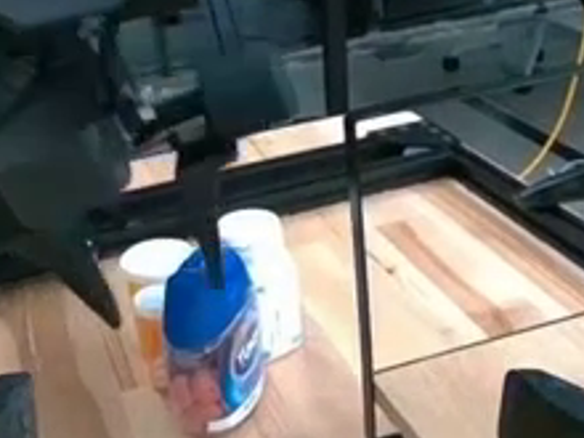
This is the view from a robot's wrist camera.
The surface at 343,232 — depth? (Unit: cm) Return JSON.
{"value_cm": 67.8}
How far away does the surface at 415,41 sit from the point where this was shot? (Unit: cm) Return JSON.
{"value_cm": 373.8}
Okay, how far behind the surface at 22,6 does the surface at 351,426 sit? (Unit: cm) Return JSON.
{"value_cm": 17.4}
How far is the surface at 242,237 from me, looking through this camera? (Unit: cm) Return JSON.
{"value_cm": 50.2}
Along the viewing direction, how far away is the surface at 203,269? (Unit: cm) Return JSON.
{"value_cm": 44.4}
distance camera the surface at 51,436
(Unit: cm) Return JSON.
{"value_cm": 48.0}
